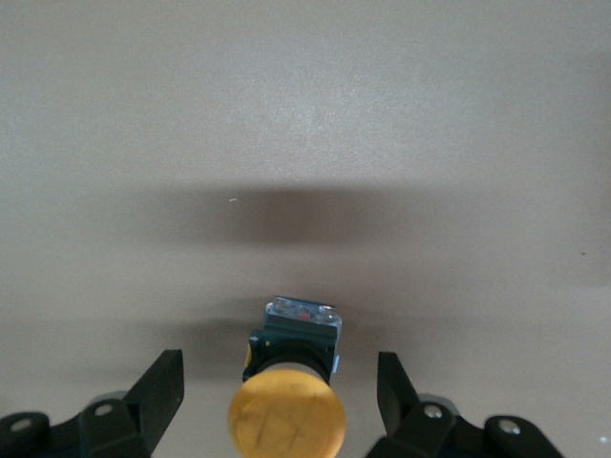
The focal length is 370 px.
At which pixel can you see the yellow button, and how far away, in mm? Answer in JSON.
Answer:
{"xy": [286, 415], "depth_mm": 114}

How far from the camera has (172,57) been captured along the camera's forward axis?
17.5 cm

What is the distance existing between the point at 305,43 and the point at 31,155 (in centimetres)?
14.7

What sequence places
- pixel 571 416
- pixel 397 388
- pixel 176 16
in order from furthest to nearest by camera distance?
pixel 571 416 → pixel 176 16 → pixel 397 388

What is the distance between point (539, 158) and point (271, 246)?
0.138m

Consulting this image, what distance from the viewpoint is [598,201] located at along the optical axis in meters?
0.180

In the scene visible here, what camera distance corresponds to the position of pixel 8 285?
0.194 meters

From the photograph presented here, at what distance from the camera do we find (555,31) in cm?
16.9

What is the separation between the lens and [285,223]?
186 mm

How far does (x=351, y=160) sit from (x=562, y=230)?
0.365 ft

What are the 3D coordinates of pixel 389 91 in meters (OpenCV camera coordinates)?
(0.039, -0.066, 0.175)

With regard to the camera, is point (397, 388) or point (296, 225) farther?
point (296, 225)

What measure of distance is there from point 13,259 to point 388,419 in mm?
200

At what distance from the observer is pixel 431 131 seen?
177mm

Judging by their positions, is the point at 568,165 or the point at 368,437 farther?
the point at 368,437

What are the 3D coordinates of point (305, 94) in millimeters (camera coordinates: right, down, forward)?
(-1, -65, 176)

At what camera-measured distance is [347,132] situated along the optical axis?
0.178 m

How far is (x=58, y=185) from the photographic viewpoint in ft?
0.609
